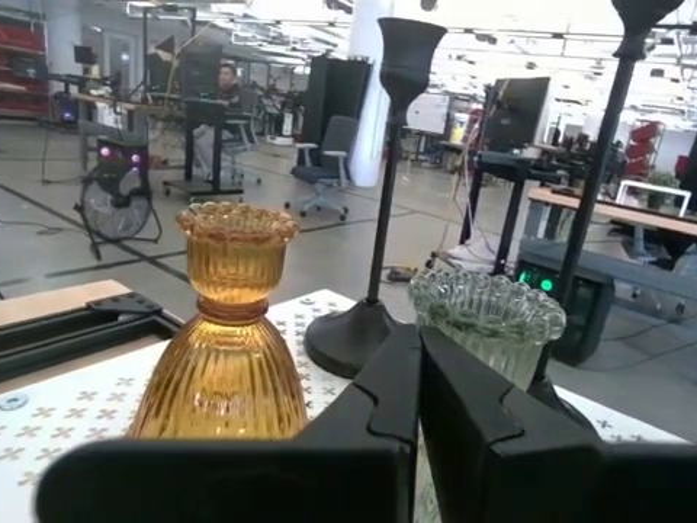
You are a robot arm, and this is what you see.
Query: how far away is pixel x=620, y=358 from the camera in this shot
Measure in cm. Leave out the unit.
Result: 258.5
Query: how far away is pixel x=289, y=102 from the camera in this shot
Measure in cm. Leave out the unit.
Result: 532.8
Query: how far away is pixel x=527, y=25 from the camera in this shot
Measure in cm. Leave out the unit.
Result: 444.4
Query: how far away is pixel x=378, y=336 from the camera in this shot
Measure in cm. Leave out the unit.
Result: 24.1
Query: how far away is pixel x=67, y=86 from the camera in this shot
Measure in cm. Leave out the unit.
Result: 503.5
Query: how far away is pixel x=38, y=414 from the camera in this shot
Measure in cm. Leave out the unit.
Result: 18.3
